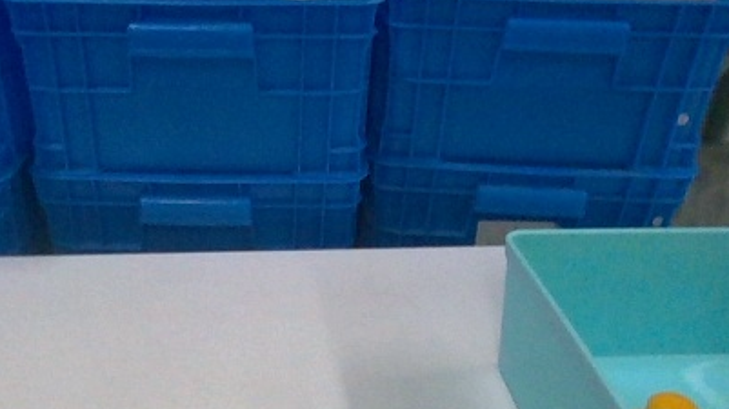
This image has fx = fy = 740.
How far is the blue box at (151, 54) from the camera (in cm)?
62.2
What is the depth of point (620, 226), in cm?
72.9
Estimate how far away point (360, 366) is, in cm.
51.4
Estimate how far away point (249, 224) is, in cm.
68.6
